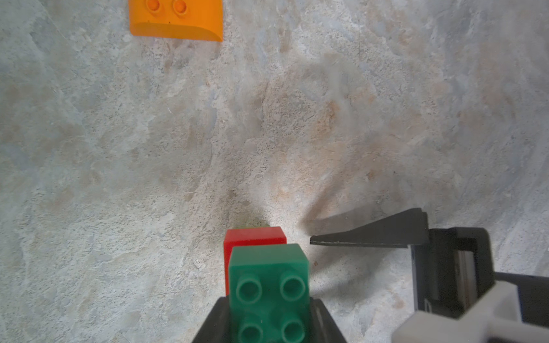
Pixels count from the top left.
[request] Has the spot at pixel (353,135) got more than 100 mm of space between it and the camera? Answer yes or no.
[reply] Yes
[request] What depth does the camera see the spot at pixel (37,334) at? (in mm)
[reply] 162
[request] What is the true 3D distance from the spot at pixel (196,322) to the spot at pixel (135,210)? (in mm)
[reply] 101
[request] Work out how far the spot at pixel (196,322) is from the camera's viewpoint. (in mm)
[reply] 178
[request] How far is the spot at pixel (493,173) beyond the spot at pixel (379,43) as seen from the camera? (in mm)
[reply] 27
